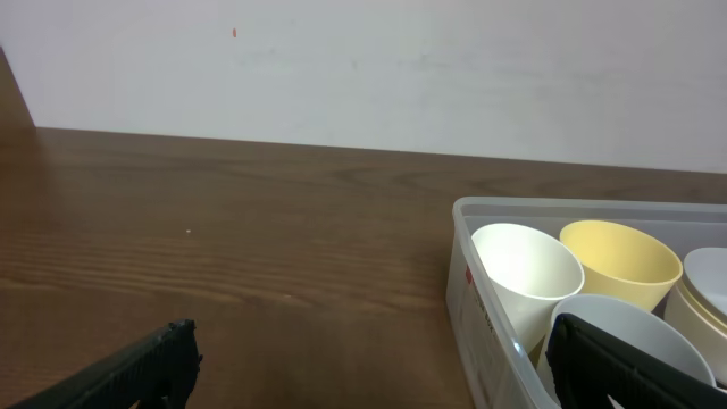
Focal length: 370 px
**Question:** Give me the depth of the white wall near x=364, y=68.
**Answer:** I'd say 534 mm.

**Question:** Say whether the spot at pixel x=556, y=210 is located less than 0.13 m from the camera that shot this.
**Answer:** no

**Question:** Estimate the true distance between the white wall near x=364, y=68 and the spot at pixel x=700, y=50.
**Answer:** Estimated: 472 mm.

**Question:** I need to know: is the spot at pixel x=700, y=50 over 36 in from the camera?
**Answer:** no

